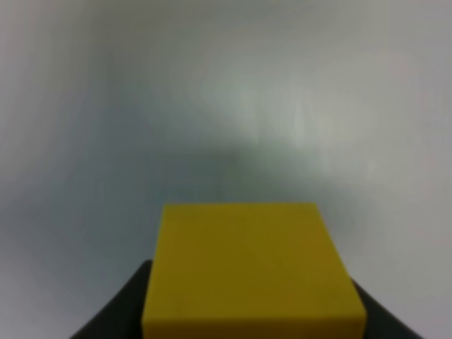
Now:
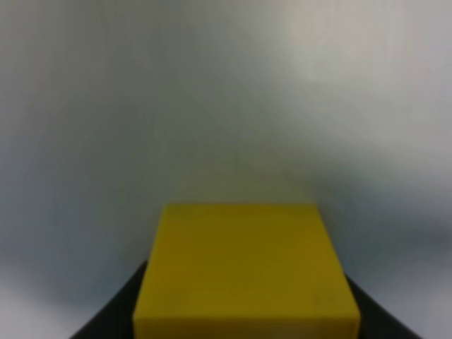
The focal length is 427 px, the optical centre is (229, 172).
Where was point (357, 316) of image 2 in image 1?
on the gripper
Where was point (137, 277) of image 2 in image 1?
on the gripper
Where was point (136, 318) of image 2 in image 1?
on the gripper
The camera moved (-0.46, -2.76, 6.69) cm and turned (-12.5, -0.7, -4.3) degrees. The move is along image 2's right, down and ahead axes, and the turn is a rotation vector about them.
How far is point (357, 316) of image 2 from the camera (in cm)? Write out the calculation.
Same point in image 1: it moves with the camera, so can't triangulate
Estimated depth ~ 8.8 cm
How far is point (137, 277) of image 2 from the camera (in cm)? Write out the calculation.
Same point in image 1: it moves with the camera, so can't triangulate
Estimated depth ~ 11.0 cm
